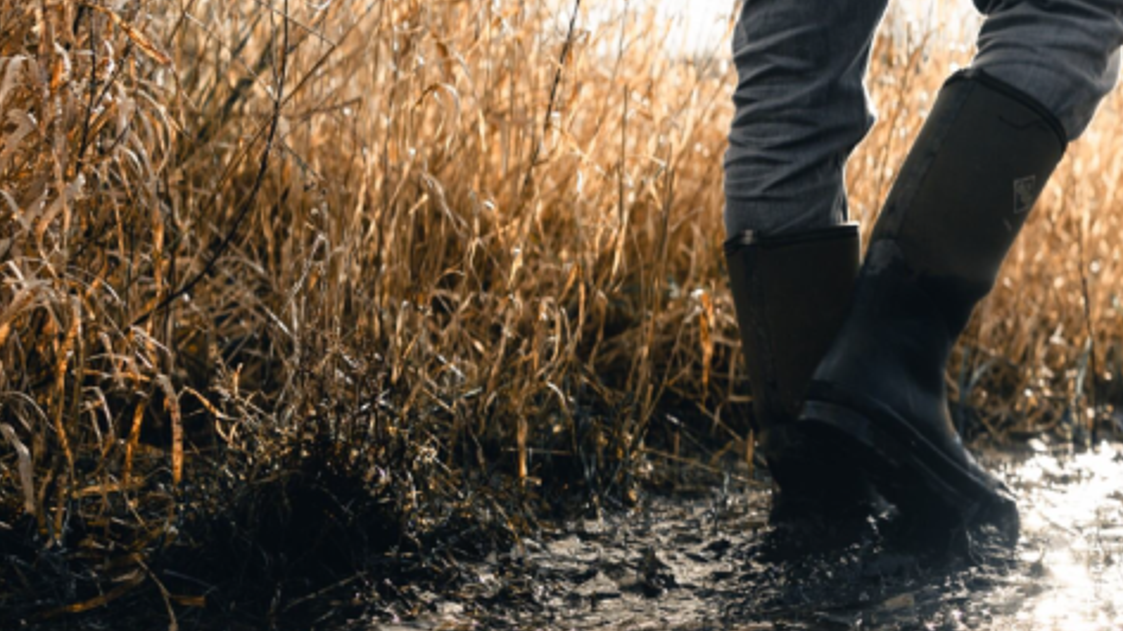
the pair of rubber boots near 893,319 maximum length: 0.47 m
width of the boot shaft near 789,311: 0.11 m
